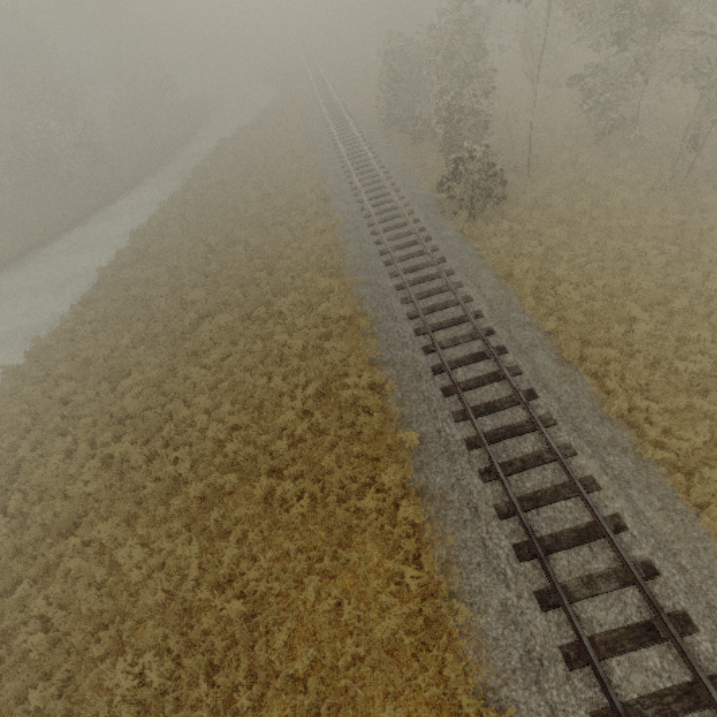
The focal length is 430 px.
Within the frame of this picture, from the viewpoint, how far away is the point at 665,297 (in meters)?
14.6

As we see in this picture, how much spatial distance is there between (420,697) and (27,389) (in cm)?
1944

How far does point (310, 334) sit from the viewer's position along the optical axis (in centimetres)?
1690

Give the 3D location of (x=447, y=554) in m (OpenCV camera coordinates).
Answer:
(2.09, 4.59, 10.18)

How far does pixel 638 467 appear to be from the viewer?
10.5 metres

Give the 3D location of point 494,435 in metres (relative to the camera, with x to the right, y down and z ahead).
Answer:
(3.72, 2.08, 11.76)

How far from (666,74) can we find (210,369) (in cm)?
2502

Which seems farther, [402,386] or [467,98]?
[467,98]

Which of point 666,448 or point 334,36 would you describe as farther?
point 334,36

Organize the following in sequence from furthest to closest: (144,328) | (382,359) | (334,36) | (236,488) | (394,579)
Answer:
(334,36) → (144,328) → (382,359) → (236,488) → (394,579)

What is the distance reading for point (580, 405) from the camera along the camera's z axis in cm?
1203

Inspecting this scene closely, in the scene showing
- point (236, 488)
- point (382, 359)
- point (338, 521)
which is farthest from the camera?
point (382, 359)

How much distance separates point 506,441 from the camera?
11.6 m

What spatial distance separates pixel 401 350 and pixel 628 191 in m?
13.3

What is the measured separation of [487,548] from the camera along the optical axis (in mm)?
9969

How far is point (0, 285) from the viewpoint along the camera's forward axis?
96.2 ft

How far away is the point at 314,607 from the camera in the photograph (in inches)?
414

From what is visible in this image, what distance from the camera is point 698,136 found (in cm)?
2006

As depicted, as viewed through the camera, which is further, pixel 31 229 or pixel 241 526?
pixel 31 229
